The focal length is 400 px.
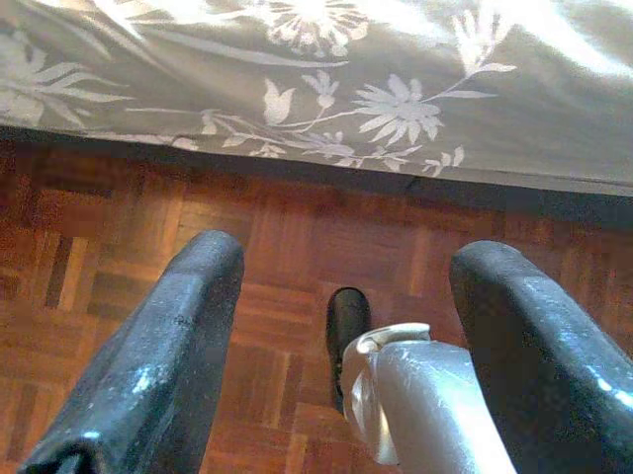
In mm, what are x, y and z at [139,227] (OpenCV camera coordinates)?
(-307, -17, 690)

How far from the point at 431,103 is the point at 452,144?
0.216 ft

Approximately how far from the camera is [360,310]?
0.647m

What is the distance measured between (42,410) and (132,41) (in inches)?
25.21

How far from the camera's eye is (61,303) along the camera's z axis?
67.6 centimetres

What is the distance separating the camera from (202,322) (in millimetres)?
68

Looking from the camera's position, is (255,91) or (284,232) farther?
(284,232)

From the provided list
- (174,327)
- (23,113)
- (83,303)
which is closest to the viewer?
(174,327)

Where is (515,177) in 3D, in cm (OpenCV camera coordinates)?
(22.0, -6.6, 43.7)

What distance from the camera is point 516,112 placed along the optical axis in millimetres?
334

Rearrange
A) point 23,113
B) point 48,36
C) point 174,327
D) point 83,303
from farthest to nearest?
point 83,303 > point 23,113 > point 48,36 > point 174,327

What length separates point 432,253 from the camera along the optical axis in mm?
691

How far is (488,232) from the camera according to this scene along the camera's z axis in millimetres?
696

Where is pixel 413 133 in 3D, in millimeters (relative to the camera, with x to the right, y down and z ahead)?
(94, -100, 385)

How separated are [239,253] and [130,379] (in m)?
0.049

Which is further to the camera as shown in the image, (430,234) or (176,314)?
(430,234)

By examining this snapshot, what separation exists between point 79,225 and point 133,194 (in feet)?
0.349

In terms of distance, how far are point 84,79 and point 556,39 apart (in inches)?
15.21

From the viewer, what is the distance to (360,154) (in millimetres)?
430

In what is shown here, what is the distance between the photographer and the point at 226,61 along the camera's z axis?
321 millimetres

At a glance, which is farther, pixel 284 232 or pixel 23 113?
pixel 284 232

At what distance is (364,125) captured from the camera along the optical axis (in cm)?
38.2

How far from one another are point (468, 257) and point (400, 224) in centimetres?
60.9
